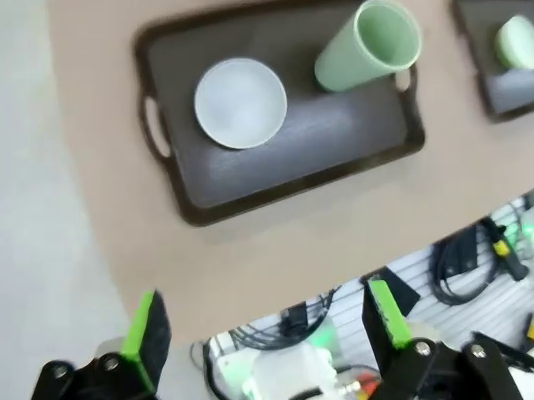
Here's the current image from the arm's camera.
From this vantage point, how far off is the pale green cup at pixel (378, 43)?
approx. 18 in
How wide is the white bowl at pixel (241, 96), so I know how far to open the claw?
approx. 5 in
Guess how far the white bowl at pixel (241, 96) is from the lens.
approx. 19 in
